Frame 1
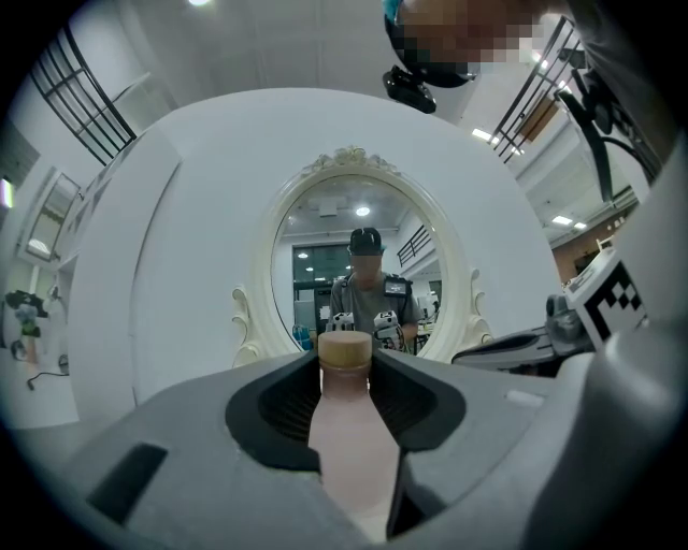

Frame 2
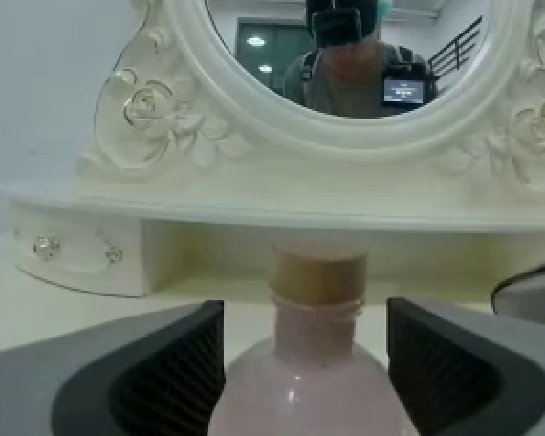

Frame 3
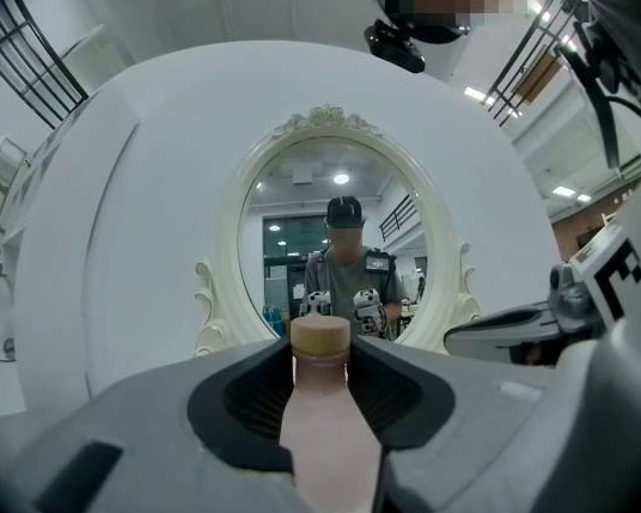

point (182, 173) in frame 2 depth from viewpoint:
34.6 cm
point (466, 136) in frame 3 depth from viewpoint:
49.6 cm
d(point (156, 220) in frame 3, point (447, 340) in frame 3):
63.9 cm
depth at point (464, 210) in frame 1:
43.5 cm
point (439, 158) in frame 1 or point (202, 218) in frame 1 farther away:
point (439, 158) in frame 1
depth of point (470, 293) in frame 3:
34.4 cm
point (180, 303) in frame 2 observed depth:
26.1 cm
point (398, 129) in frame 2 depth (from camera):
29.6 cm
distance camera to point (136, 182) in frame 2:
35.2 cm
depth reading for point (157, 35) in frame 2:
31.1 cm
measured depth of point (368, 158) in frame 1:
44.4 cm
